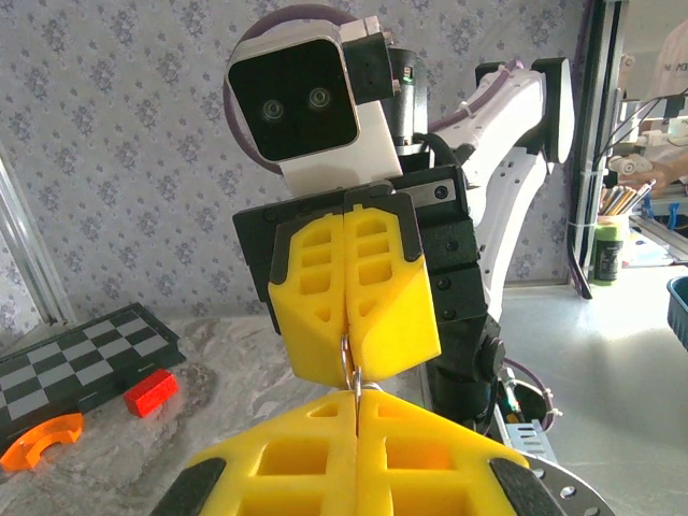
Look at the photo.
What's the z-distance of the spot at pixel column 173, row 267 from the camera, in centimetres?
roughly 82.6 centimetres
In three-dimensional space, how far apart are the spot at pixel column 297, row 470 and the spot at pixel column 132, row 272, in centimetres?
roughly 87.3 centimetres
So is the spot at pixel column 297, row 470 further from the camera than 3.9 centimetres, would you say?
yes
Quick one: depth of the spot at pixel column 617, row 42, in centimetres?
roughly 59.4 centimetres
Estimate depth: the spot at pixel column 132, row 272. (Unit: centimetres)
roughly 83.6 centimetres
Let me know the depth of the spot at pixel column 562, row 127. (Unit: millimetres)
roughly 452 millimetres
